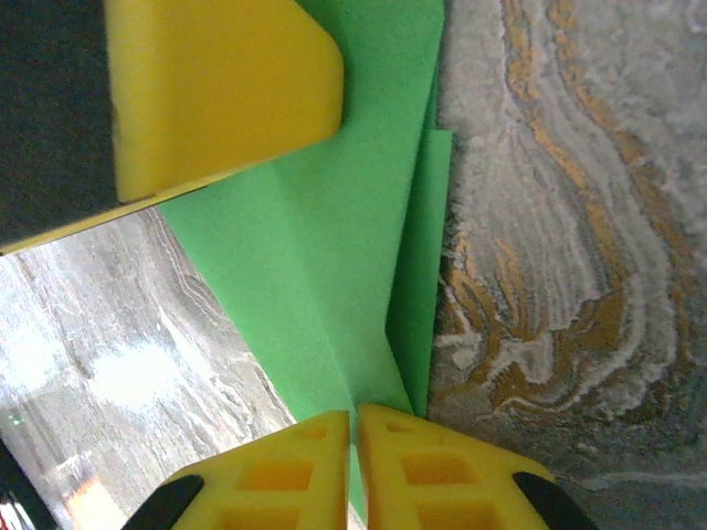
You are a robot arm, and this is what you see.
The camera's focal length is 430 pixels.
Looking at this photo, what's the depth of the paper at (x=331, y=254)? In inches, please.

3.3 inches

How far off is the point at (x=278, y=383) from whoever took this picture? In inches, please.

4.1 inches

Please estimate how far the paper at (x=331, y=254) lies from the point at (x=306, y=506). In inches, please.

1.7 inches

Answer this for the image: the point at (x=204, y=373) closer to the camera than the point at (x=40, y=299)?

Yes

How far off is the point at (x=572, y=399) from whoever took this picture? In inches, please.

2.6 inches

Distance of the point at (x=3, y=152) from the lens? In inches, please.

1.7 inches

